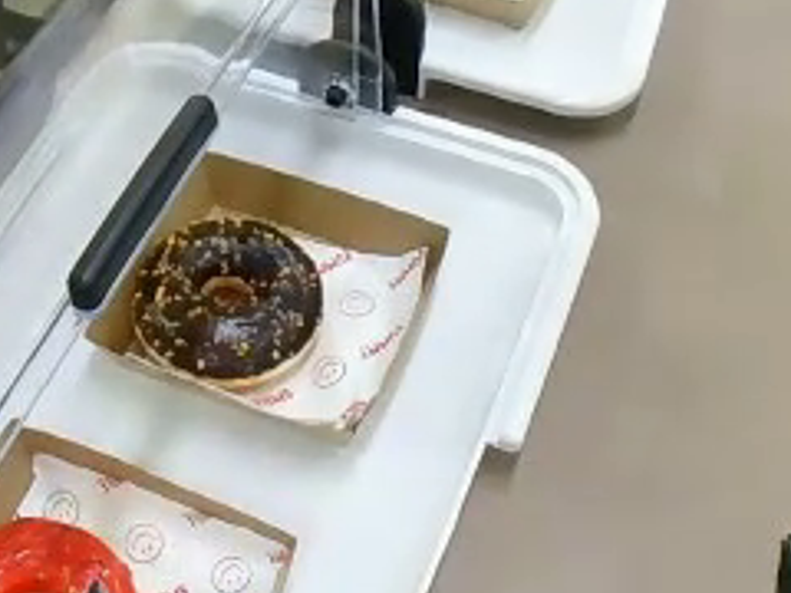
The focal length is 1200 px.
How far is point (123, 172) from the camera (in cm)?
40.8
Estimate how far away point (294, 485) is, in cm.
54.4
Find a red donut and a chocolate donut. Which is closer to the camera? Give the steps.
Red donut: at (34, 558), depth ≈ 48.7 cm
Chocolate donut: at (225, 294), depth ≈ 57.7 cm
Depths: 48.7 < 57.7
Closer: red donut
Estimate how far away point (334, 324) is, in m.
0.588
